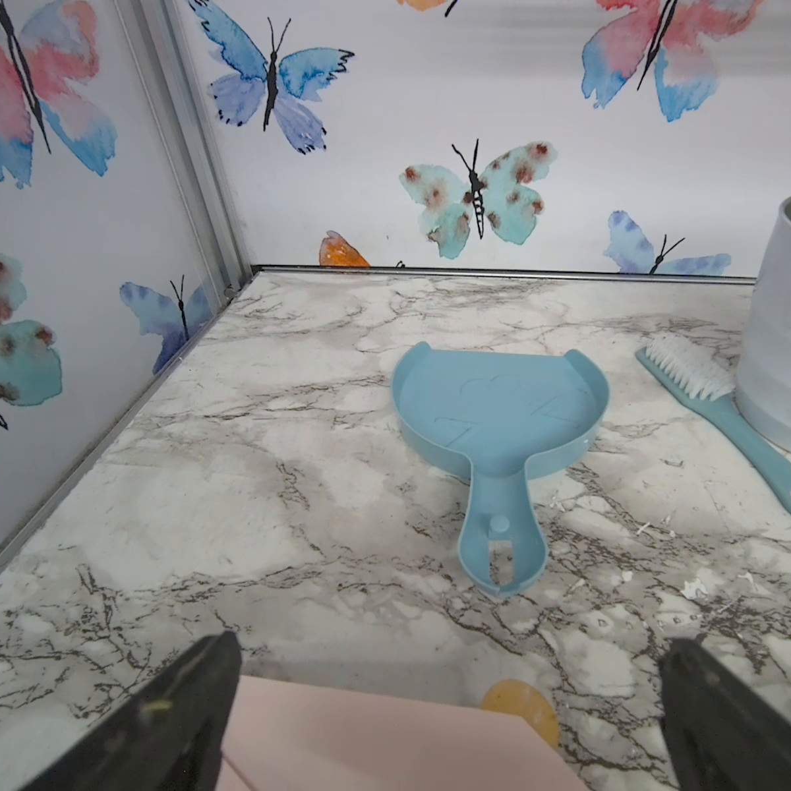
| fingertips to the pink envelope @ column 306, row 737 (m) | 0.109 |
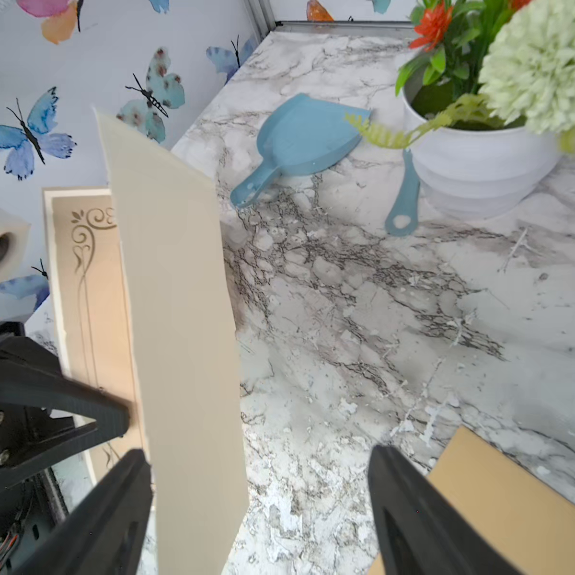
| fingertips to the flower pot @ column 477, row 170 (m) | 0.255 |
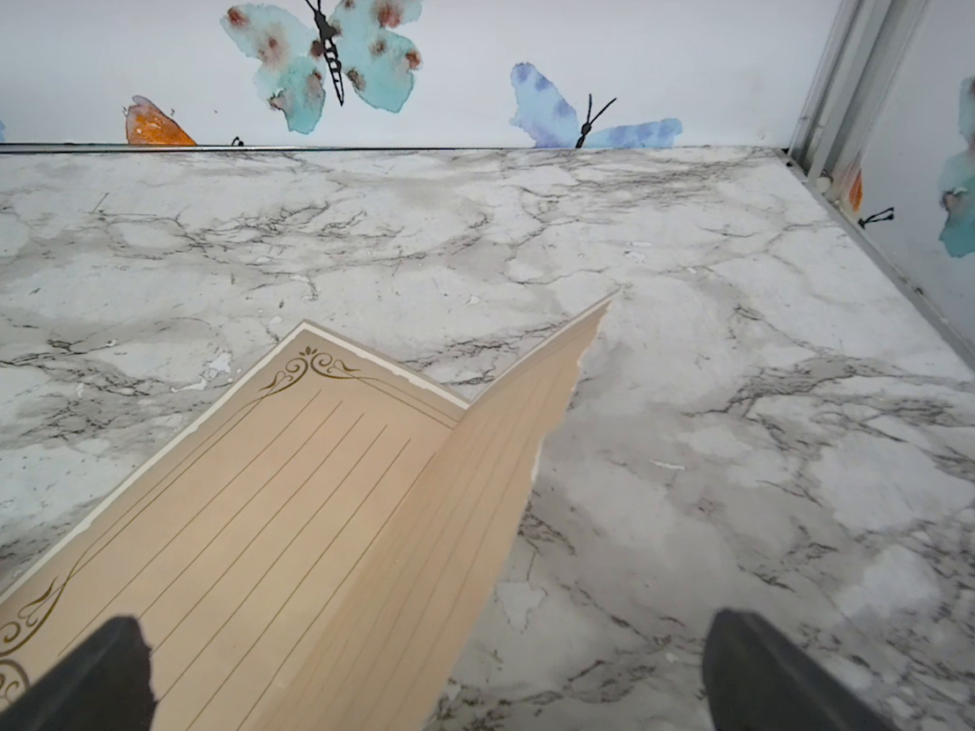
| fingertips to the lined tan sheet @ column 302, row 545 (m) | 0.124 |
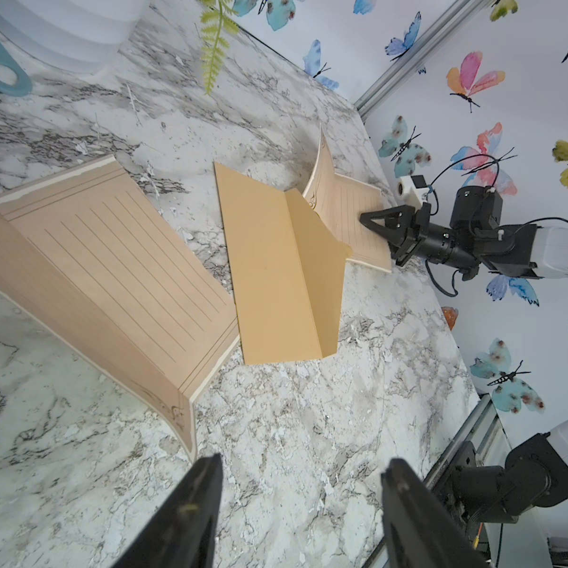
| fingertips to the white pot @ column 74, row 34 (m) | 0.330 |
